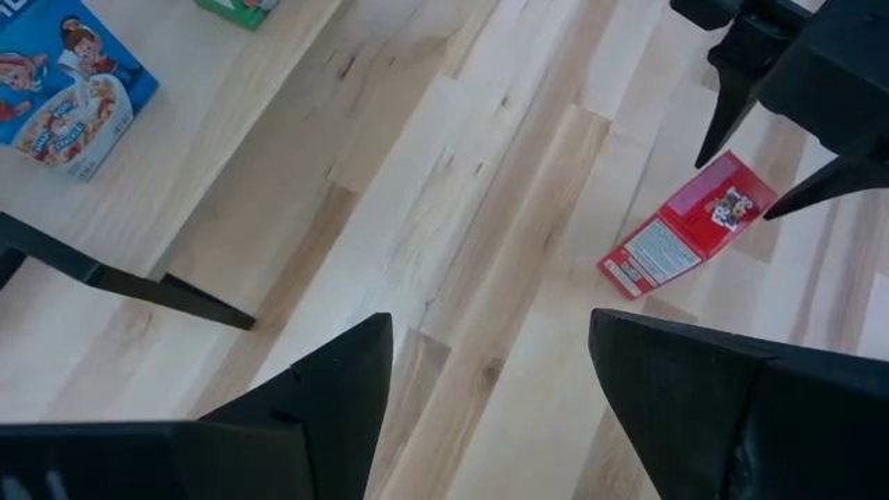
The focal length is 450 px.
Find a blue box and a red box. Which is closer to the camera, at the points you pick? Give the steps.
Blue box: at (78, 85), depth ≈ 21.0 cm
Red box: at (727, 196), depth ≈ 28.4 cm
Comparison: 21.0 < 28.4
Answer: blue box
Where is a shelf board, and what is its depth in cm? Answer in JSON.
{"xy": [220, 67], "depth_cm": 26.3}
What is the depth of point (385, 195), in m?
0.41
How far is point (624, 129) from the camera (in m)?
0.43
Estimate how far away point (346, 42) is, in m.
0.45
